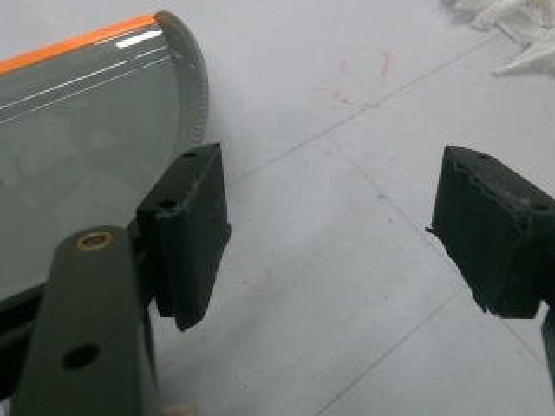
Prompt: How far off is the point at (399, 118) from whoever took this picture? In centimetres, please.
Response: 18.6

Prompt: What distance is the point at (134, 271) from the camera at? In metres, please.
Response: 0.072

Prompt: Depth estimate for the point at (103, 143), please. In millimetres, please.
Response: 180

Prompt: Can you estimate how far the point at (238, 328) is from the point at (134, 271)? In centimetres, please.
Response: 7.7

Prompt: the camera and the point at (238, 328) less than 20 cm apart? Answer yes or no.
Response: Yes

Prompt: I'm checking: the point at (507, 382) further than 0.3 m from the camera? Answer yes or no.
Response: No

